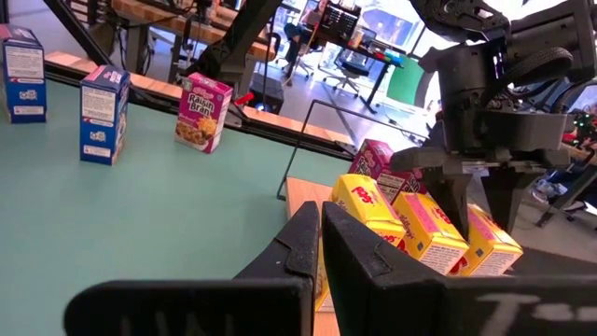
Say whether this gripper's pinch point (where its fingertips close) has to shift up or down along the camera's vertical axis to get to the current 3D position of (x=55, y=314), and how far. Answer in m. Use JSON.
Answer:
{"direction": "down", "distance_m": 0.110}

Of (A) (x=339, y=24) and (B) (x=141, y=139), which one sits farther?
(A) (x=339, y=24)

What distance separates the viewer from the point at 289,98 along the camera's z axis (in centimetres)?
353.7

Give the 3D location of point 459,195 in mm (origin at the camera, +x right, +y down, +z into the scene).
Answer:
(164, 30, 304)

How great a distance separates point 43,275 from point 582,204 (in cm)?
467.3

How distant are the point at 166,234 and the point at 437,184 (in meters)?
0.319

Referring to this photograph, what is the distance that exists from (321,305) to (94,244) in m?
0.252

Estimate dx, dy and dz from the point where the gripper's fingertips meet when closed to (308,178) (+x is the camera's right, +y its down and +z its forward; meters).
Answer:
(0.011, 0.006, 0.489)

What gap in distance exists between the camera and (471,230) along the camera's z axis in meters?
0.309

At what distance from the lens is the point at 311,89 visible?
4.228 meters

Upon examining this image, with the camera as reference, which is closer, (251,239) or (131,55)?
(251,239)

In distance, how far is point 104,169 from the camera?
430mm

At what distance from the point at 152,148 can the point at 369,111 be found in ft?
12.740

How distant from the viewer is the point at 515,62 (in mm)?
289

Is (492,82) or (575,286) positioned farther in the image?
(492,82)

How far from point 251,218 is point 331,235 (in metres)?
0.376

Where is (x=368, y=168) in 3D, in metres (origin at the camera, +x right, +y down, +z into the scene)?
(0.093, 0.003, 0.392)

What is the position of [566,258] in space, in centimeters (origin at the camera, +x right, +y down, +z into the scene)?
(233.2, 79.4, 259.3)

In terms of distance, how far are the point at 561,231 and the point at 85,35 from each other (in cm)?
418.7

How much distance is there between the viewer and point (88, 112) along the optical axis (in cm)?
39.2

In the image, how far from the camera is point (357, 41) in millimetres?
3885

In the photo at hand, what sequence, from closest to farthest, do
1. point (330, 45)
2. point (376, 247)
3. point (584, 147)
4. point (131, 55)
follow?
point (376, 247), point (131, 55), point (584, 147), point (330, 45)

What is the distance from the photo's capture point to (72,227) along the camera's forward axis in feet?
1.097

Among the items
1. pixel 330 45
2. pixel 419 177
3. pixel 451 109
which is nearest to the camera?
pixel 451 109

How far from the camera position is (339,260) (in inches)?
3.13

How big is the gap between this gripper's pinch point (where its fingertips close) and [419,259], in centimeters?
19.9

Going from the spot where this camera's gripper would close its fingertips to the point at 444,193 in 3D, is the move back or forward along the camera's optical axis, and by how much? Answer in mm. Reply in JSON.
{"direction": "forward", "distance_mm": 202}
